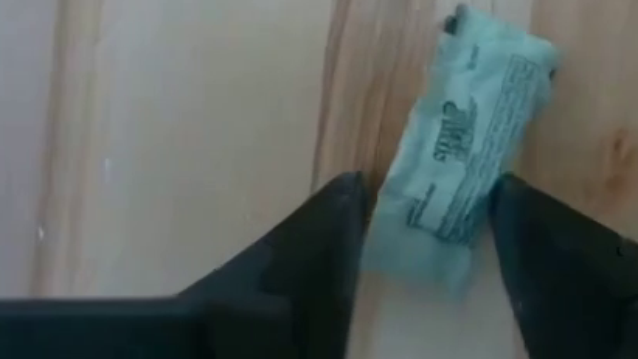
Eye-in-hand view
> how much distance between gripper fingers and the pale green sachet located at (492, 69)
Measure in centimetres. Number only.
3.8
